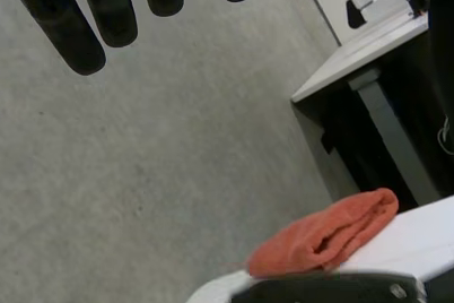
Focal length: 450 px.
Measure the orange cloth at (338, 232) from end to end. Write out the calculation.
Real size: about 27.7 cm
Opposite edges: (254, 275), (398, 203)
Size in pixels = sqrt((398 - 254)^2 + (275 - 203)^2) = 161 px
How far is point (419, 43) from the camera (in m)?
1.623
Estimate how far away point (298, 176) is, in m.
1.550
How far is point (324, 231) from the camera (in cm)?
68.0
